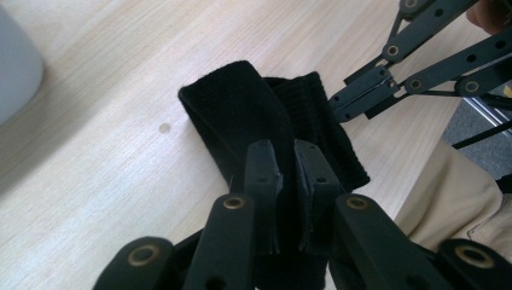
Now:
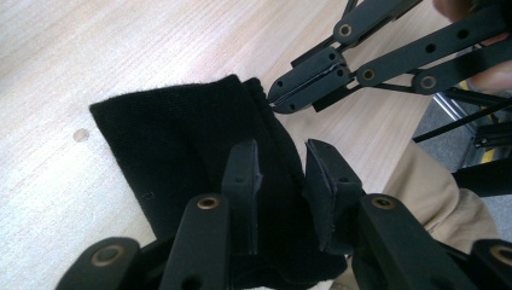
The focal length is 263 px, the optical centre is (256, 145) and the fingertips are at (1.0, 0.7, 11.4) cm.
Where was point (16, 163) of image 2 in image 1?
[121, 148]
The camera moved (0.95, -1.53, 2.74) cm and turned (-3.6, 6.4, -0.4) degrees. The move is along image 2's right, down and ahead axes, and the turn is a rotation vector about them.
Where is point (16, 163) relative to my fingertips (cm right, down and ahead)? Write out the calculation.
In image 1: (121, 148)
Lens distortion: small
Corrected for the turn = (121, 148) rotated by (3.6, -6.4, 0.4) degrees = (81, 130)
Shift in x = 81 - 16 = 65 px
Pixels from centre = 81 - 256 = -175 px
Depth = (focal length * move right - pixels from centre * move ahead) / shift = (263 * 0.95 - (-175) * 2.74) / 65 = (249.85 - (-479.5)) / 65 = 729.35 / 65 = 11.2 cm
Right of the camera = (x - centre x) * depth / focal length = (16 - 256) * 11.2 / 263 = -10.2 cm
Down from the camera = (y - centre y) * depth / focal length = (163 - 145) * 11.2 / 263 = 0.8 cm
Offset = (right, down, depth) - fingertips = (-10.2, 0.8, 11.2) - (1.0, 0.7, 11.4) = (-11.2, 0.1, -0.2) cm
Between the fingers? no
